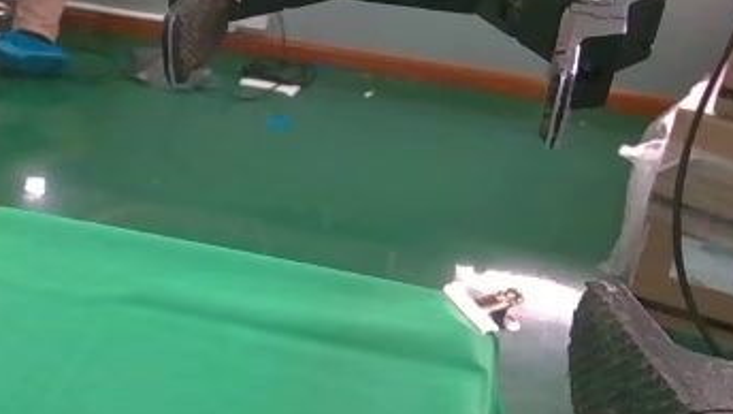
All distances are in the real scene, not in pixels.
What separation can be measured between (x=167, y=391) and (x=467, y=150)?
2.362 metres

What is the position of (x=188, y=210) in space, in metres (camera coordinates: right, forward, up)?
(-0.496, 2.534, -0.008)

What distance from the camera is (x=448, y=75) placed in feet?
11.381

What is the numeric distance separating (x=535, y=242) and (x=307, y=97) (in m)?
1.051

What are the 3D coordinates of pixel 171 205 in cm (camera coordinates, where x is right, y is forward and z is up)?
(-54.5, 254.0, 0.4)

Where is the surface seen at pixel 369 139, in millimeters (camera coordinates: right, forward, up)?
(-1, 3018, 212)

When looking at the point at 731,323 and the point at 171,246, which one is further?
the point at 731,323

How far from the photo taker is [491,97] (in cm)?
344.1

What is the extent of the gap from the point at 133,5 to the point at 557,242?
1.956 metres

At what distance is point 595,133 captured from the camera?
3.237 metres

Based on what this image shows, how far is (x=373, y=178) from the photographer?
2.809m

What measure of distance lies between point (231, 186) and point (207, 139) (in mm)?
301

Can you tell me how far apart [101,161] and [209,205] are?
0.420 meters

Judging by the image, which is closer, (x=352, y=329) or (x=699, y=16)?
(x=352, y=329)

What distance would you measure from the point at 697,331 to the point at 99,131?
1811 millimetres

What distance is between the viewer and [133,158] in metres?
2.746

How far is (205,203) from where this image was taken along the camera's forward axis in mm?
2573

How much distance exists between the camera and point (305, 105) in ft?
10.522

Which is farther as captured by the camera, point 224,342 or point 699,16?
point 699,16

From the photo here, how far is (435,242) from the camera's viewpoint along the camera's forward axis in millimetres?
2527

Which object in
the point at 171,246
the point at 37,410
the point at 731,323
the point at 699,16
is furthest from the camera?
the point at 699,16

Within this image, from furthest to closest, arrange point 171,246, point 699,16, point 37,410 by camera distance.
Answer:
point 699,16
point 171,246
point 37,410

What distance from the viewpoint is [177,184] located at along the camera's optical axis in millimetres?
2652
